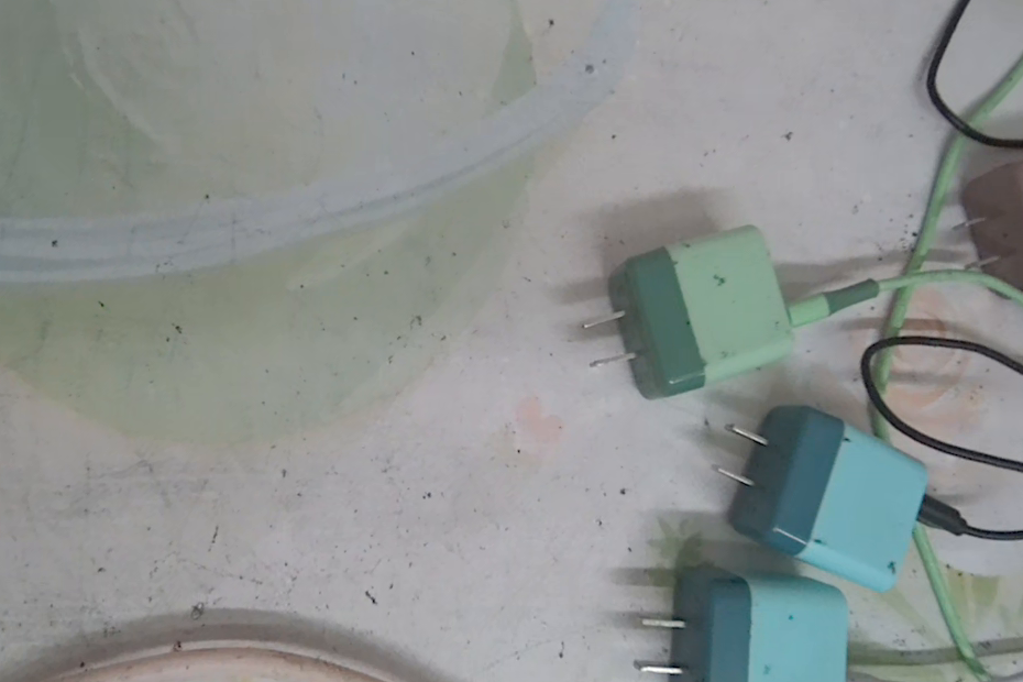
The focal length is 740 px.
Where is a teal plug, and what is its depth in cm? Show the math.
Pixel: (831, 491)
Endpoints: (792, 556), (845, 423)
Apparent size = √((845 − 792)² + (556 − 423)²) = 143 px
Actual size ≈ 4.0 cm
Depth = focal length × actual size / apparent size = 740 × 4.0 / 143 = 20.7 cm
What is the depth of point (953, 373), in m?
0.258
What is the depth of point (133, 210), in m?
0.229
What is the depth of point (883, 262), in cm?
25.8
